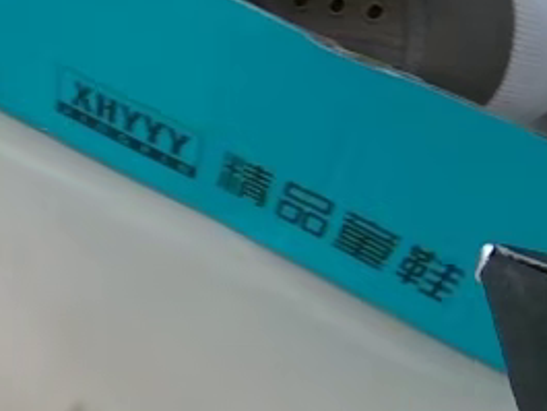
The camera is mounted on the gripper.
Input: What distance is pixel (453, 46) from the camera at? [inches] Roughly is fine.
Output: 10 in.
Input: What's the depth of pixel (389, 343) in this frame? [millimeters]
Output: About 246 mm from the camera.
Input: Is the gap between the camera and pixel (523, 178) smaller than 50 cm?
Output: yes
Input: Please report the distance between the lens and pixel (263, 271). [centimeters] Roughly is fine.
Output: Its depth is about 25 cm.
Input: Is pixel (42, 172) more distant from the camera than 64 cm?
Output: no
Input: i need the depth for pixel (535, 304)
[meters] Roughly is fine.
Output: Maybe 0.10 m.
